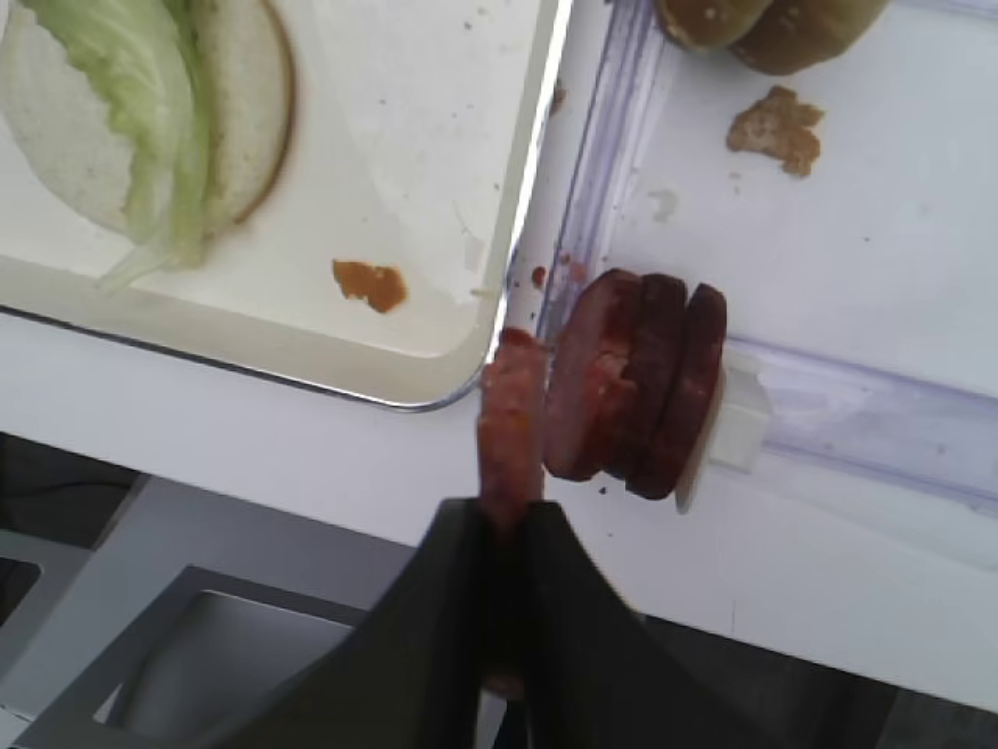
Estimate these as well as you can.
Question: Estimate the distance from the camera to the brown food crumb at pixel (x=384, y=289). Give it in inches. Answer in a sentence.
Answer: The distance between the lens and the brown food crumb at pixel (x=384, y=289) is 9.8 in.

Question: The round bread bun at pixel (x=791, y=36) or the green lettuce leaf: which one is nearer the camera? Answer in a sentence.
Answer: From the camera's viewpoint, the closer of the round bread bun at pixel (x=791, y=36) and the green lettuce leaf is the round bread bun.

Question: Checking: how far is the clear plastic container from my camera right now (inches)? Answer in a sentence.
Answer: In camera coordinates, the clear plastic container has a depth of 9.0 in.

